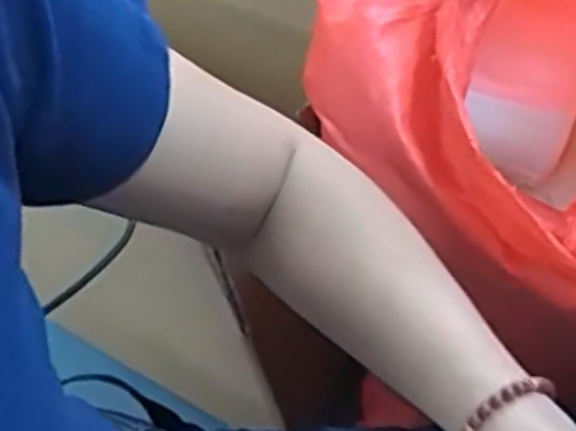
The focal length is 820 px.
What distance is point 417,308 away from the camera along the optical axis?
365 mm

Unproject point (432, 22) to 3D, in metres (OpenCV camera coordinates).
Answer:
(0.105, -0.140, 0.579)

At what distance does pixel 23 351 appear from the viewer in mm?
262

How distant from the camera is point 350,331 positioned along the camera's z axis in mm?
398

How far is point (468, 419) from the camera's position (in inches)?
12.91

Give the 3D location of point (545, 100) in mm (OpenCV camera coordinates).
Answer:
(199, -88, 610)

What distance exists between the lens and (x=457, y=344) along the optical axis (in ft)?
1.147

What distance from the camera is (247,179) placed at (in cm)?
41.2

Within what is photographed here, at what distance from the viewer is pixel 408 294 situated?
370 mm

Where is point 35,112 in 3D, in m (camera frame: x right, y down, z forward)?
(-0.081, -0.034, 0.283)

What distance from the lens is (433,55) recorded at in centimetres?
54.2

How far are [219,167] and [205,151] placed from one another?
0.011 m

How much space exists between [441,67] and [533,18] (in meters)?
0.225

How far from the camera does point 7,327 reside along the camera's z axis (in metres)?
0.256

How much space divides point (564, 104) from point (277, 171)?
0.992 feet
